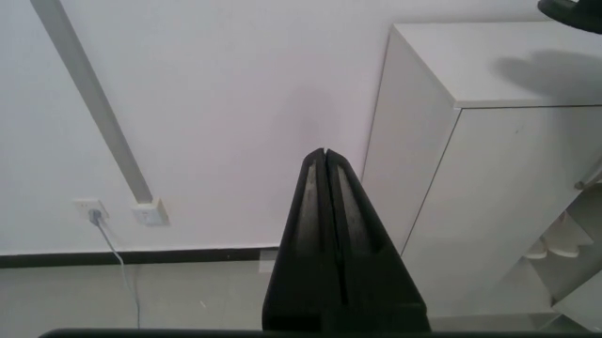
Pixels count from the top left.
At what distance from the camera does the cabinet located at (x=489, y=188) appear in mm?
331 mm

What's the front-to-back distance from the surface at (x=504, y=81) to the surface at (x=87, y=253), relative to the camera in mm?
433 mm

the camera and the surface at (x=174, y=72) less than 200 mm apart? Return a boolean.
false

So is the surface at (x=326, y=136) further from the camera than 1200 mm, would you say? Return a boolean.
false

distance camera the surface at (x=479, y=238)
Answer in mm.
402 mm

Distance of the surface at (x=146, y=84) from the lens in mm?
448 mm

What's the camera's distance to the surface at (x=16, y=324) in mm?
660 mm

